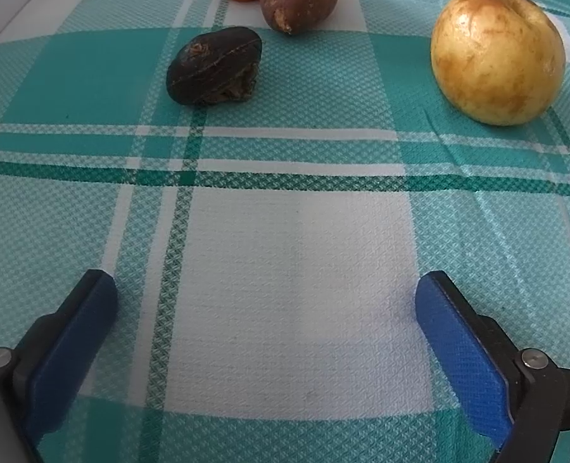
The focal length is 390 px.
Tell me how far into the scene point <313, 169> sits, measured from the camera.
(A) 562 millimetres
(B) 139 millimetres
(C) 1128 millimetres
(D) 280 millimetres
(B) 139 millimetres
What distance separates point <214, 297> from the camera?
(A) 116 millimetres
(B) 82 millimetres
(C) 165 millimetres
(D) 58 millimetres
(A) 116 millimetres
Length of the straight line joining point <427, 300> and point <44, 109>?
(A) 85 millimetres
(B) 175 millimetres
(B) 175 millimetres
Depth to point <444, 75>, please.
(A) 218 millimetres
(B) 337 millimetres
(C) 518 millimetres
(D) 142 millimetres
(D) 142 millimetres
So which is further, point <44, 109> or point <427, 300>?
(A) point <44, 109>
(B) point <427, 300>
(A) point <44, 109>
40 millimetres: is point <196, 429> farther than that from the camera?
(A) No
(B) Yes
(B) Yes
